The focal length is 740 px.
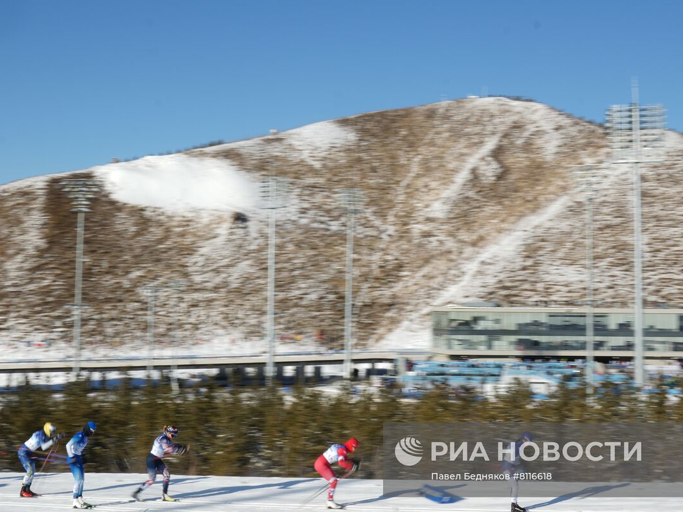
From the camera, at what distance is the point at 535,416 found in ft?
63.6

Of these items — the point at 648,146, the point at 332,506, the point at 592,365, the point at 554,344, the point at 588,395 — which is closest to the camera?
the point at 332,506

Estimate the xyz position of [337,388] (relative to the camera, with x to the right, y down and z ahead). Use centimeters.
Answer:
(-13, 420, 2351)

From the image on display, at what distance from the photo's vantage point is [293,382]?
6495cm

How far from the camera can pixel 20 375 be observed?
209 ft

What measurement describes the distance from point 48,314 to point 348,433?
6706 cm

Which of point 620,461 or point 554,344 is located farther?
point 554,344

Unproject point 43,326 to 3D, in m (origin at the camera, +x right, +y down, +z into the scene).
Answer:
(-30.18, 7.24, 77.04)

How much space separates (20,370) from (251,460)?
44090 mm

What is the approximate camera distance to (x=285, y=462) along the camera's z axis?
810 inches

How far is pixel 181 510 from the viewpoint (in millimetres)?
16999

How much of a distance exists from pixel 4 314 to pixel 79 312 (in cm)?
2771

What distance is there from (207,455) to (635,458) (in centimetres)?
1157

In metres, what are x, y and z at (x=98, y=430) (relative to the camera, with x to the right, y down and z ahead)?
(-7.03, 5.06, 21.82)

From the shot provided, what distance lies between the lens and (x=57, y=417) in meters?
22.4

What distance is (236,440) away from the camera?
20.9 metres

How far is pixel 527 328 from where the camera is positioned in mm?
65953

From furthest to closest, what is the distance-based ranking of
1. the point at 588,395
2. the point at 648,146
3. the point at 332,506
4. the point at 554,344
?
the point at 554,344, the point at 648,146, the point at 588,395, the point at 332,506

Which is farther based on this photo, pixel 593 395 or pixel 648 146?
pixel 648 146

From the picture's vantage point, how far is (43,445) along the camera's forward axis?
17.4m

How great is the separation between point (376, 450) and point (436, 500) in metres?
3.17

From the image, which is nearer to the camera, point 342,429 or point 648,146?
point 342,429

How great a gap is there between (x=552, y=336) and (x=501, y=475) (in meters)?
49.9
